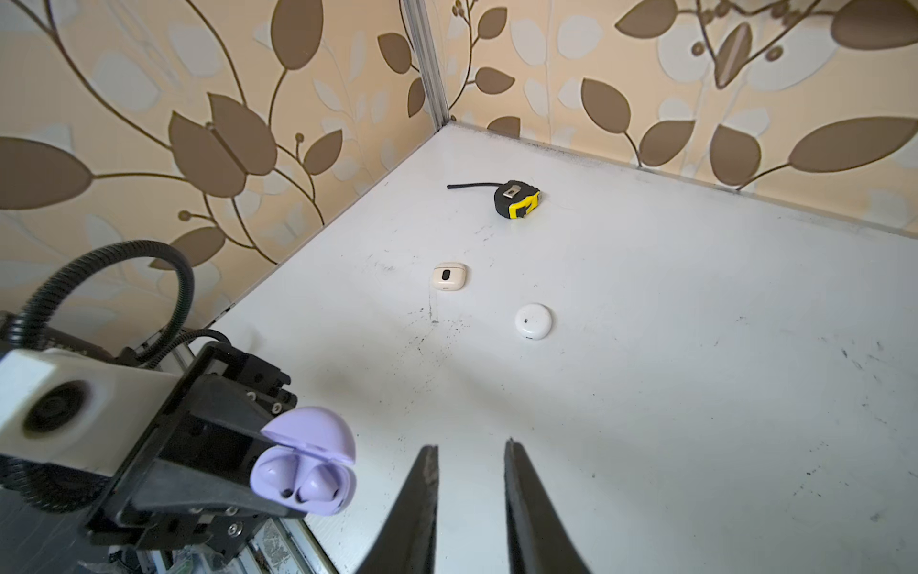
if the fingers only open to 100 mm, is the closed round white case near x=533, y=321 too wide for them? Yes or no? No.
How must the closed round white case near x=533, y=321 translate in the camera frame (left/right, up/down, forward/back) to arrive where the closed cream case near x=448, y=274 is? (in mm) 119 mm to the left / 61 mm up / 72 mm forward.
